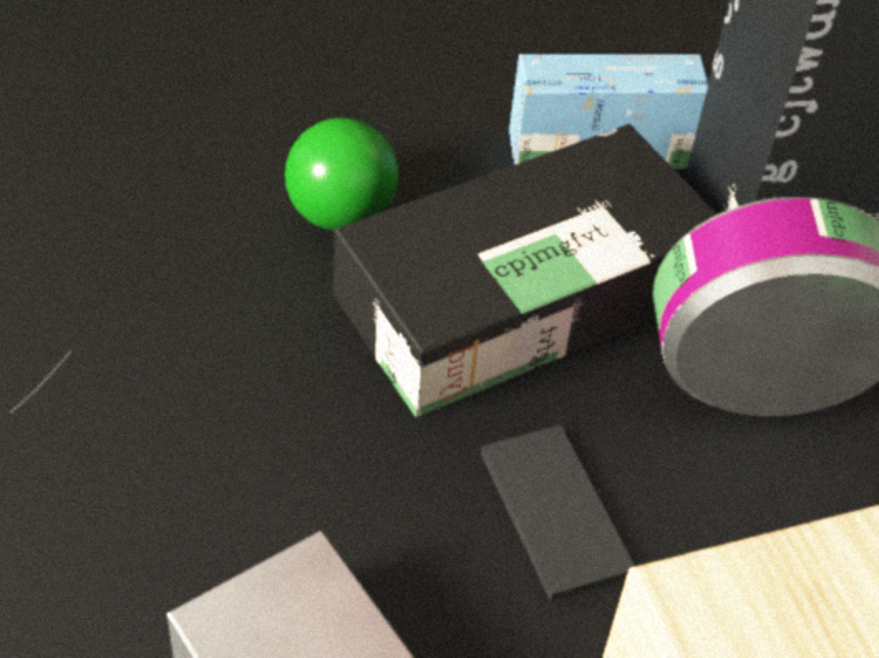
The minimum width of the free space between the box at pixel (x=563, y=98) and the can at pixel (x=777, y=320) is 10 centimetres.
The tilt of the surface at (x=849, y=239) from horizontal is 17°.
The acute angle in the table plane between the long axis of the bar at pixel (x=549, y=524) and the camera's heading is 25°.
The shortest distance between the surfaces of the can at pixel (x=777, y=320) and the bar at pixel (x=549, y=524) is 4 centimetres.
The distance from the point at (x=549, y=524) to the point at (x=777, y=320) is 10 centimetres.
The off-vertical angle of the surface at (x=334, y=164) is 53°.
